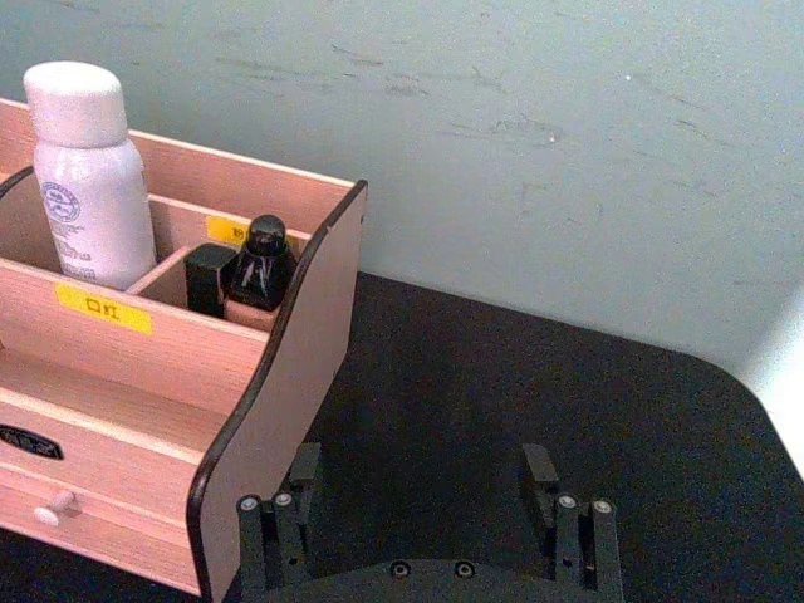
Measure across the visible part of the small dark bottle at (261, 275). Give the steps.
Real span ≈ 4.2 cm
Edge pixels: (250, 305), (282, 221)
Span in the image = √((282 − 250)² + (305 − 221)²) = 90 px
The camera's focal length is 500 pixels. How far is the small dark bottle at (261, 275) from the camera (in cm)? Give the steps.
Depth = focal length × real span / span in the image = 500 × 4.2 / 90 = 23.3 cm
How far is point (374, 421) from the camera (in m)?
0.327
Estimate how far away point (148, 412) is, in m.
0.250
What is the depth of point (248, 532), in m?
0.127
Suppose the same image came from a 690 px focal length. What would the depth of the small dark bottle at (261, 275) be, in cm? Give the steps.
Depth = focal length × real span / span in the image = 690 × 4.2 / 90 = 32.2 cm
